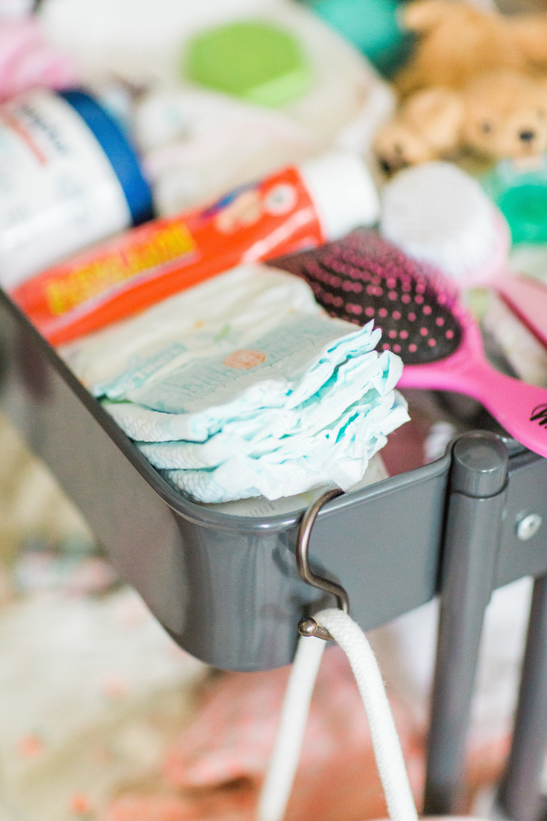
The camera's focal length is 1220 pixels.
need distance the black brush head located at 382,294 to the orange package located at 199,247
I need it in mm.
114
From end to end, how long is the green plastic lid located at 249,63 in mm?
80
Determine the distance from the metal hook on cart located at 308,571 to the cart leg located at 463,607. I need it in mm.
83
